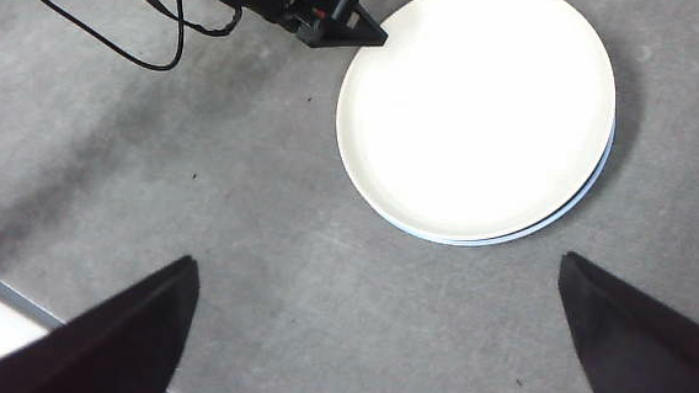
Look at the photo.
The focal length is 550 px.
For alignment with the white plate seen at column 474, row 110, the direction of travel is right.
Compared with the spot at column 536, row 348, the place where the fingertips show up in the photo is higher.
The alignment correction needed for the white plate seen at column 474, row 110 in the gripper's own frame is 7.4 cm to the right and 6.4 cm down.
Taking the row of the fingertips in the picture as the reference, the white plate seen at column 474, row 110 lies above it.
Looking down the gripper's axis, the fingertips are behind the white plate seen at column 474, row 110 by 30.8 cm.
